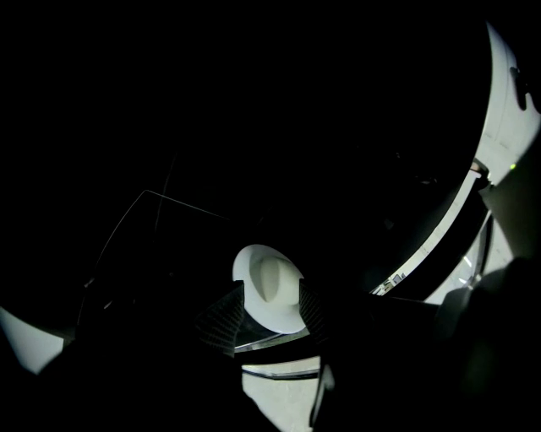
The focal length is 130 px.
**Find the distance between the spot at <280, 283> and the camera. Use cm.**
15.7cm

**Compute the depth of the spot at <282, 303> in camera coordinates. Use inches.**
6.0in

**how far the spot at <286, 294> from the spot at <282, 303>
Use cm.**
1.3cm

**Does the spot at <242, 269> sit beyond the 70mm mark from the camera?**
Yes

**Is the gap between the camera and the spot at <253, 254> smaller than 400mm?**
Yes

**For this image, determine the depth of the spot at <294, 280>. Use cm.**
16.9cm

